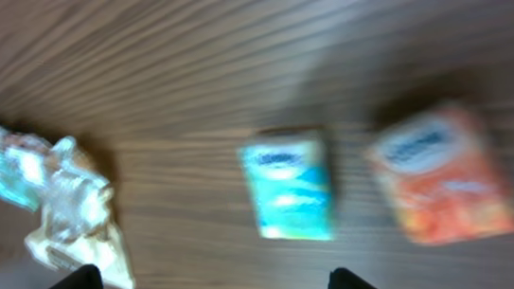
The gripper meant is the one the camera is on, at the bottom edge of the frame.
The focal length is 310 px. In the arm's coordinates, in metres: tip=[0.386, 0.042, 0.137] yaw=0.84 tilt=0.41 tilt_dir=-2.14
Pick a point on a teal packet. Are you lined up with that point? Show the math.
Teal packet: pixel (283, 155)
Going straight down, the gripper lands at: (298, 142)
Error right in the image ~ -0.008 m
Error up in the image ~ -0.009 m
Image right, in the arm's axes = (cos(yaw), sin(yaw)) = (cos(0.84), sin(0.84)) = (0.667, 0.745)
Image up, in the arm's axes = (-sin(yaw), cos(yaw)) = (-0.745, 0.667)
Move = error right * image right + error up * image up = -0.008 * (0.667, 0.745) + (-0.009) * (-0.745, 0.667) = (0.001, -0.012) m
New position = tip + move = (0.386, 0.042) + (0.001, -0.012) = (0.387, 0.030) m
Distance to move = sqrt(0.001**2 + (-0.012)**2) = 0.012 m
Lined up (within 0.02 m)? 0.012 < 0.02, so yes
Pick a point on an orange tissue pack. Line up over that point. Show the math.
Orange tissue pack: pixel (445, 188)
Going straight down, the gripper lands at: (298, 142)
Error right in the image ~ 0.080 m
Error up in the image ~ -0.009 m
Image right, in the arm's axes = (cos(yaw), sin(yaw)) = (cos(0.84), sin(0.84)) = (0.667, 0.745)
Image up, in the arm's axes = (-sin(yaw), cos(yaw)) = (-0.745, 0.667)
Move = error right * image right + error up * image up = 0.080 * (0.667, 0.745) + (-0.009) * (-0.745, 0.667) = (0.060, 0.054) m
New position = tip + move = (0.386, 0.042) + (0.060, 0.054) = (0.446, 0.096) m
Distance to move = sqrt(0.060**2 + 0.054**2) = 0.081 m
Lined up before the move (within 0.02 m)? 0.081 >= 0.02, so no
